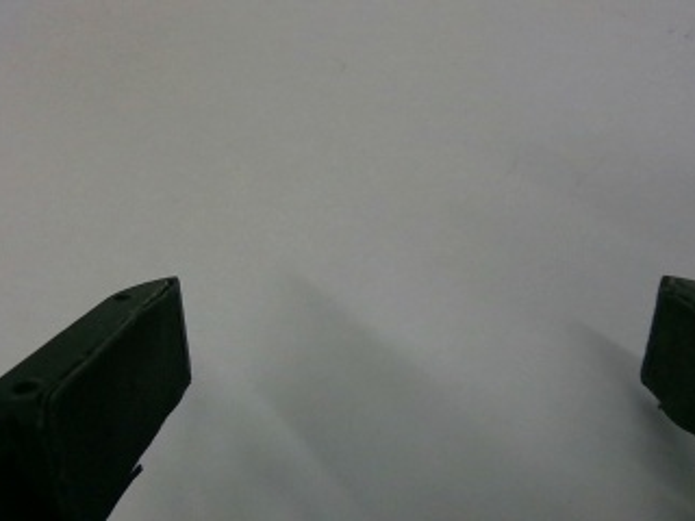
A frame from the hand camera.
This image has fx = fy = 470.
Find the distance between the point at (x=604, y=407) and the camera. Give it in meters.
roughly 0.119 m
What's the depth to the point at (x=400, y=498) in meters?
roughly 0.120 m
Depth of the point at (x=161, y=42) from the viewer in meters?
roughly 0.218 m
I want to know how far the point at (x=161, y=42) is from the point at (x=604, y=407). Give it in meters.
roughly 0.227 m
Determine whether the point at (x=192, y=129) is located at a distance greater than 0.5 m from the camera.
no
Camera distance of the point at (x=109, y=309) in meters?
roughly 0.082 m
